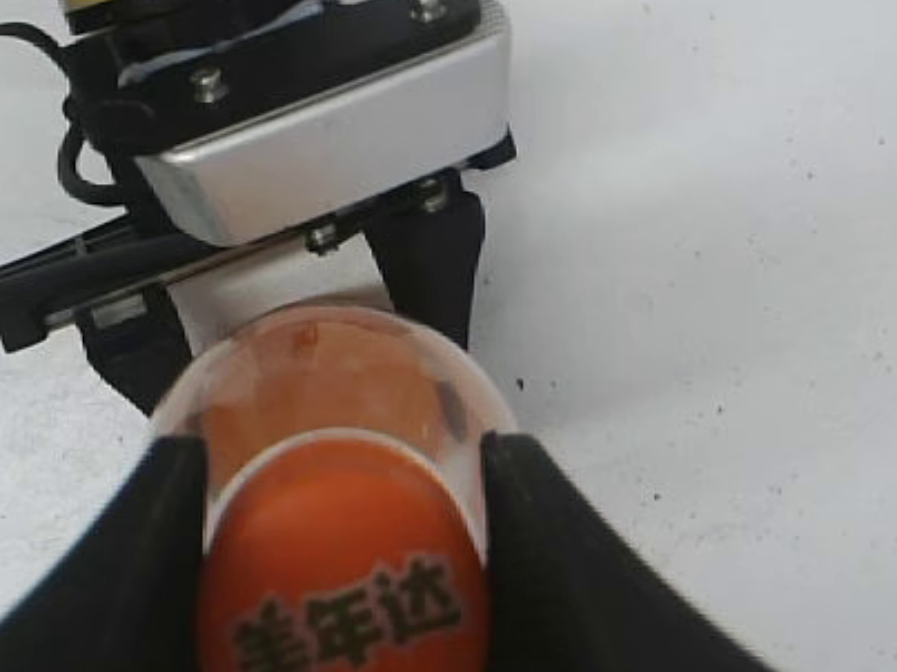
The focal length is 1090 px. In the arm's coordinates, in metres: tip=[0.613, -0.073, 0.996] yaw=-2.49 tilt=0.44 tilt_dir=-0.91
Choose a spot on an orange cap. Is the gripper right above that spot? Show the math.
Orange cap: pixel (343, 626)
Spot straight below the gripper: (348, 527)
Offset right in the image ≈ -0.001 m
Offset up in the image ≈ -0.004 m
Image right, in the arm's axes = (cos(yaw), sin(yaw)) = (cos(-2.49), sin(-2.49)) = (-0.795, -0.606)
Image up, in the arm's axes = (-sin(yaw), cos(yaw)) = (0.606, -0.795)
Move = offset right * image right + offset up * image up = -0.001 * (-0.795, -0.606) + (-0.004) * (0.606, -0.795) = (-0.002, 0.004) m
New position = tip + move = (0.613, -0.073) + (-0.002, 0.004) = (0.611, -0.069) m
Distance to move = sqrt((-0.002)^2 + 0.004^2) = 0.004 m
Lined up (within 0.02 m)? 0.004 < 0.02, so yes
